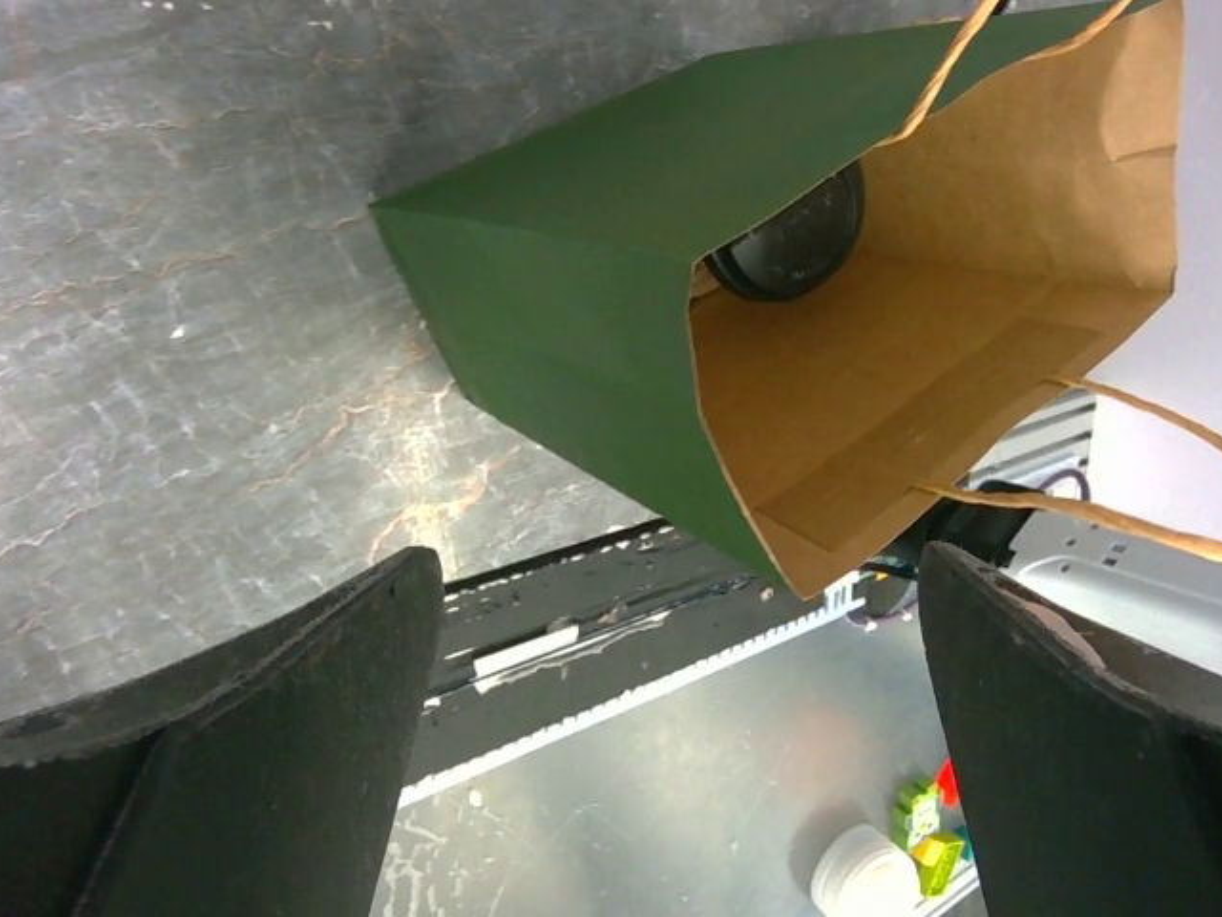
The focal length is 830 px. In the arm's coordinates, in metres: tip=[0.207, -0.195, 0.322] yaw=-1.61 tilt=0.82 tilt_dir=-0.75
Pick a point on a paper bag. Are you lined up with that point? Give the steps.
Paper bag: pixel (778, 419)
Spot straight below the gripper: (303, 347)
Gap right in the image ≈ 0.142 m
Gap up in the image ≈ -0.020 m
Image right, in the arm's axes = (cos(yaw), sin(yaw)) = (cos(-1.61), sin(-1.61)) = (-0.039, -0.999)
Image up, in the arm's axes = (-sin(yaw), cos(yaw)) = (0.999, -0.039)
Move = gap right × image right + gap up × image up = 0.142 × (-0.039, -0.999) + (-0.020) × (0.999, -0.039) = (-0.026, -0.141) m
Target = tip + move = (0.207, -0.195) + (-0.026, -0.141) = (0.181, -0.336) m
Distance to move = √((-0.026)² + (-0.141)²) = 0.143 m
Lined up (within 0.02 m)? 0.143 ≥ 0.02, so no
